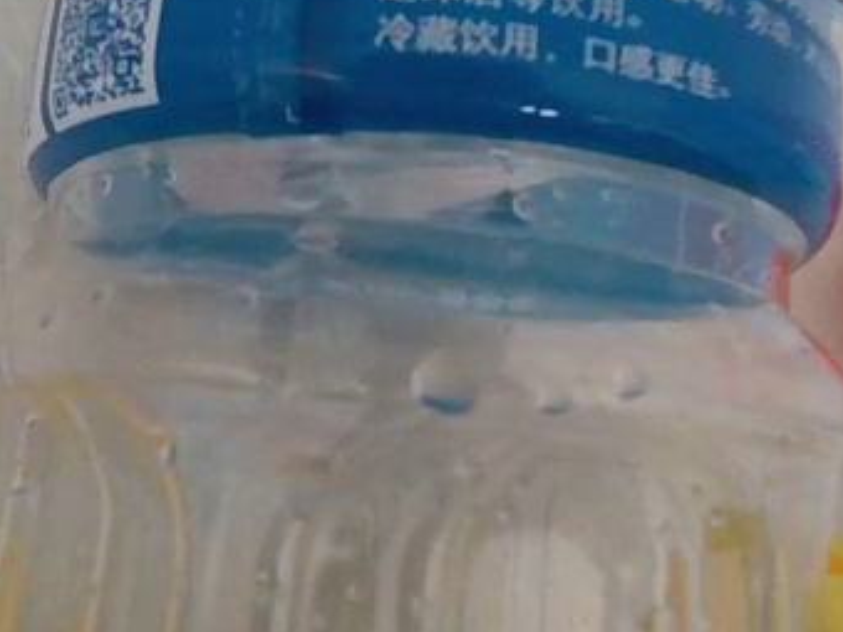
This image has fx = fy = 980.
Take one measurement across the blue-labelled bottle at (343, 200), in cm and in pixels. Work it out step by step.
Real size ≈ 6.1 cm
Endpoints: (45, 200), (836, 200)
Size in the image = 836 − 45 = 791 px
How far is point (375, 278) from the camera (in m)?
0.062
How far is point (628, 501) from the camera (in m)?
0.061
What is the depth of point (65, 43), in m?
0.075
